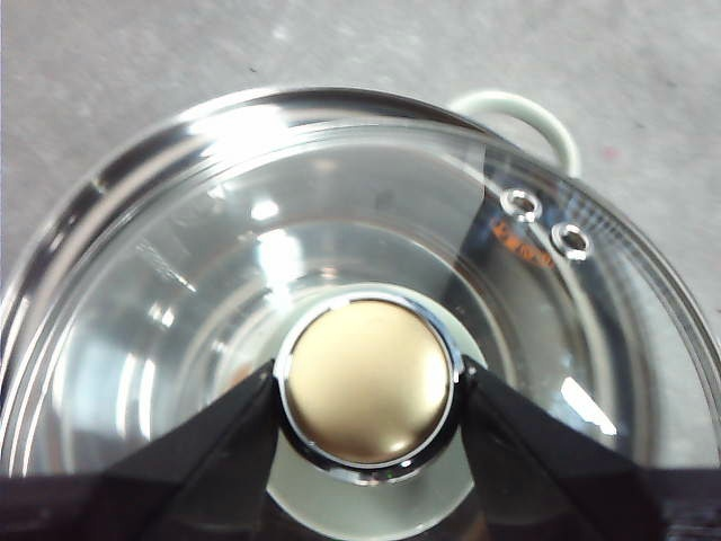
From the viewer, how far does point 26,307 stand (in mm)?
163

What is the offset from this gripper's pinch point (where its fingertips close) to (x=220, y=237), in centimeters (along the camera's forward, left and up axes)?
(6.0, 5.6, 4.0)

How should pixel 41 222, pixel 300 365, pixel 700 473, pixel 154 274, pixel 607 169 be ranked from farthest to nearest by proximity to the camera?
pixel 607 169
pixel 41 222
pixel 154 274
pixel 300 365
pixel 700 473

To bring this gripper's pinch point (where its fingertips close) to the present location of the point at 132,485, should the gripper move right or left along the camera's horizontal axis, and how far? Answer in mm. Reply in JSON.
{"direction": "left", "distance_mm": 29}

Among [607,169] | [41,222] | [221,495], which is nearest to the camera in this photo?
[221,495]

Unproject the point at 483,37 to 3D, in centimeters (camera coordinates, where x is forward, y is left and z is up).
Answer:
(42.0, -9.4, 19.1)

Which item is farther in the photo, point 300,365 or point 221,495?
point 300,365

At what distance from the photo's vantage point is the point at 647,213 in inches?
14.62

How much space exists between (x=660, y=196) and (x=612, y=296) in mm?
237

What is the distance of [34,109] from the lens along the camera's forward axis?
0.379m

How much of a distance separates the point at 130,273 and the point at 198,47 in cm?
28.7

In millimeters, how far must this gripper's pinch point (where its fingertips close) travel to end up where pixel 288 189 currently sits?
91

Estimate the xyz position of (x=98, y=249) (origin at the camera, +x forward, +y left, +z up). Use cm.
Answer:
(17.2, 9.0, 0.7)

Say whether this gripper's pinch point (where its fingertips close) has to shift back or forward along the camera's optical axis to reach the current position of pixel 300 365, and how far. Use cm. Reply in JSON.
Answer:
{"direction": "back", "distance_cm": 1.9}

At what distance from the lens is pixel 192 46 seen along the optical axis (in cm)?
40.2

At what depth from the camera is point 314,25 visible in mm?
414

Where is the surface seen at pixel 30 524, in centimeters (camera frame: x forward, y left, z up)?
(5.2, 3.5, -2.6)

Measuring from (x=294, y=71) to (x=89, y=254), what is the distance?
274 millimetres

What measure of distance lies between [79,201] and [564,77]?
0.371 m

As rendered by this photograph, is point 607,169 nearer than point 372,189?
No

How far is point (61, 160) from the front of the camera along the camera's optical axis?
365 mm

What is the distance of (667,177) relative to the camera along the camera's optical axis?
0.382 meters

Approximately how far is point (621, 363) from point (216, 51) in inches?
14.33

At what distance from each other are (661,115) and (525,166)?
0.927 feet

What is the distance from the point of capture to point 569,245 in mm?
188

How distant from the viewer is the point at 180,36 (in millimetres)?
404

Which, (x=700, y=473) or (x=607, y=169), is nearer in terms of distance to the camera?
(x=700, y=473)
